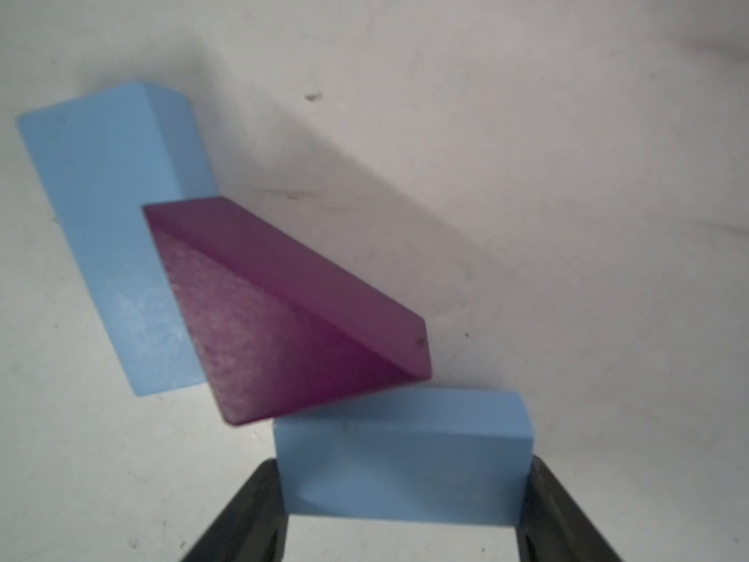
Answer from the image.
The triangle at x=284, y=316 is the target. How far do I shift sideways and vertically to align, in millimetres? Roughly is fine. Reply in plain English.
Needs 22 mm left and 53 mm up to point at the triangle at x=284, y=316.

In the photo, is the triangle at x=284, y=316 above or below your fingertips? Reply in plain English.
In the photo, the triangle at x=284, y=316 is above the fingertips.

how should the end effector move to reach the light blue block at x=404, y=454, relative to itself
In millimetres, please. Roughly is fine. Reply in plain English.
0 mm left, 15 mm up and 5 mm back from the fingertips.

